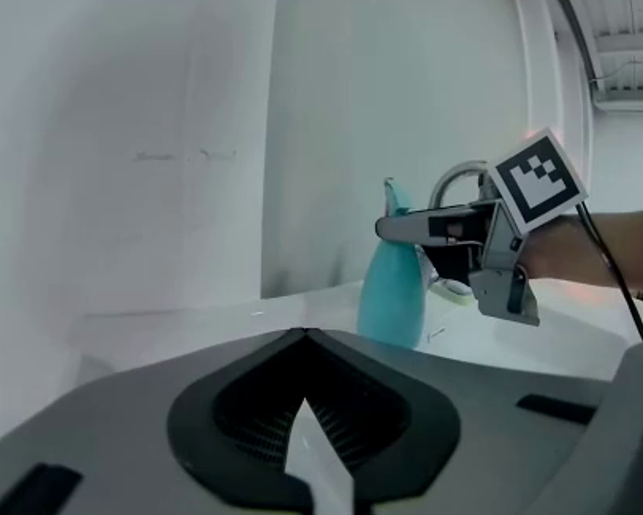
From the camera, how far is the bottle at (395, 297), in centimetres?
27.7 cm

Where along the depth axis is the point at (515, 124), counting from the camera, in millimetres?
909 mm

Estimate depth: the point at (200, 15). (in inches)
6.5 in

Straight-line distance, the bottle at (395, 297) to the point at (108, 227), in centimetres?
33.5 cm

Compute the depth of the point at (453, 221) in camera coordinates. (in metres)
0.203 m

